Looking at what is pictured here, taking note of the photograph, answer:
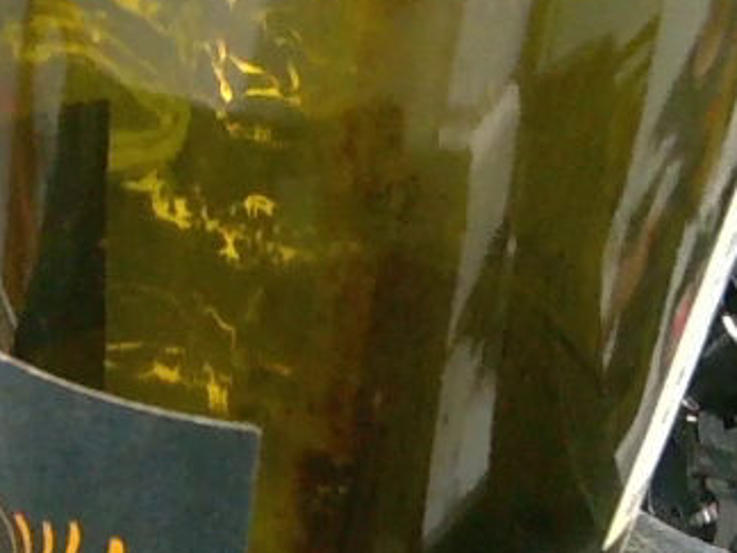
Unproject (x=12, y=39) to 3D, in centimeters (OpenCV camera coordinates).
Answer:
(-2.3, -1.5, 6.2)

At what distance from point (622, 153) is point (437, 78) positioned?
13 millimetres

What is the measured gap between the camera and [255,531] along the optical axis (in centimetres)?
7.0

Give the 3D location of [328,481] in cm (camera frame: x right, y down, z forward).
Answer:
(-0.3, 1.4, 6.9)

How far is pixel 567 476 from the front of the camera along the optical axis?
7.5 centimetres

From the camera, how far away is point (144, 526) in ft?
0.230

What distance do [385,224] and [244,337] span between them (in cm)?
1.2

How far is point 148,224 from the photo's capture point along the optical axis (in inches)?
2.49

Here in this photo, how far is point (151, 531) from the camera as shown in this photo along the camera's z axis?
70 mm

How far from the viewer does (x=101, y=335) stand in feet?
0.218

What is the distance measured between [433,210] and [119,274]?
2.1 centimetres

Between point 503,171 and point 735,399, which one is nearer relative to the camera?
point 503,171

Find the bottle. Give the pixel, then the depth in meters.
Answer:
[326, 258], 0.063 meters

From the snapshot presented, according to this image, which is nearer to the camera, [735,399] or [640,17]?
[640,17]

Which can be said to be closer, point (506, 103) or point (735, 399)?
point (506, 103)

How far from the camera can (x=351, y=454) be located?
6.8 centimetres

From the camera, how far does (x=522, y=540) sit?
76 mm
